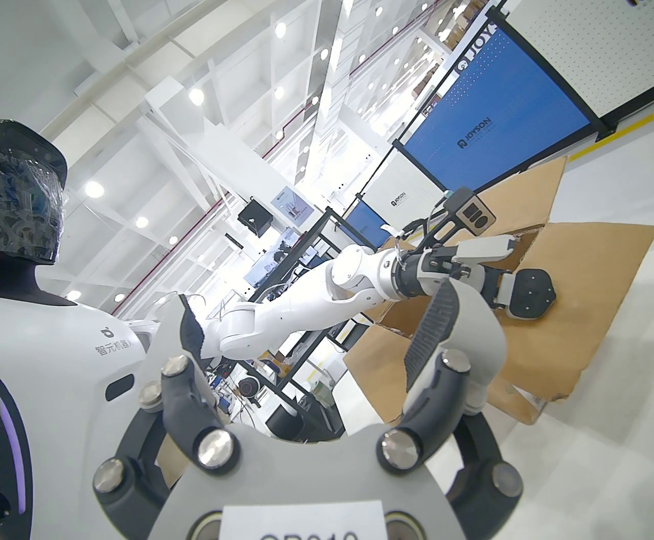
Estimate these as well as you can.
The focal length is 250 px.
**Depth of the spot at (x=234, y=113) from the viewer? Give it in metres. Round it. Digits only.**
4.42

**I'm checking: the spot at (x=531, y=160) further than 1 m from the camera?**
yes

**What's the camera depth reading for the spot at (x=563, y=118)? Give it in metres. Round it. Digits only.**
1.71

